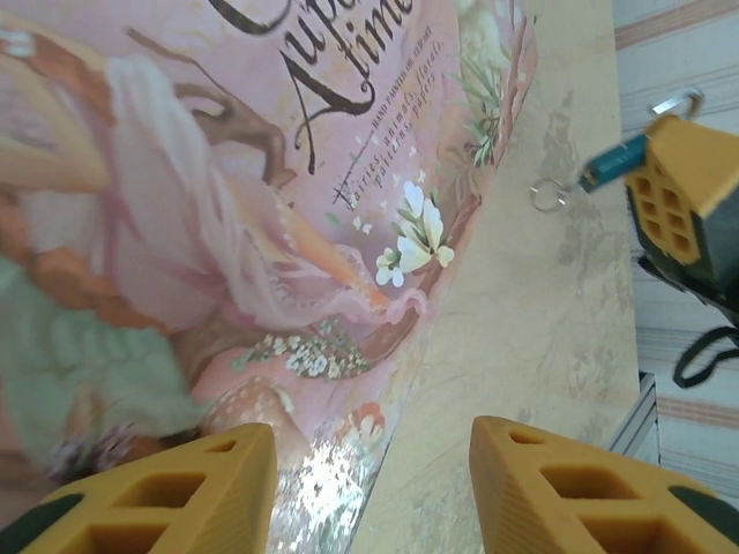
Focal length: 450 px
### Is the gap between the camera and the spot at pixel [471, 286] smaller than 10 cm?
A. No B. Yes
A. No

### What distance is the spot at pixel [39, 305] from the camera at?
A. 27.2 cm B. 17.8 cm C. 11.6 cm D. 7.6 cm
D. 7.6 cm

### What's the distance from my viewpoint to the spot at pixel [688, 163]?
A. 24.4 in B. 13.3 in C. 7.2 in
C. 7.2 in

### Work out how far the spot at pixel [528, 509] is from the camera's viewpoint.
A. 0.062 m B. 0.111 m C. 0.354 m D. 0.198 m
A. 0.062 m

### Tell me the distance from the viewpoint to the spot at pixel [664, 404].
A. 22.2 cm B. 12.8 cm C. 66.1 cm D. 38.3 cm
C. 66.1 cm

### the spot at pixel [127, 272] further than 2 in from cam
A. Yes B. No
A. Yes

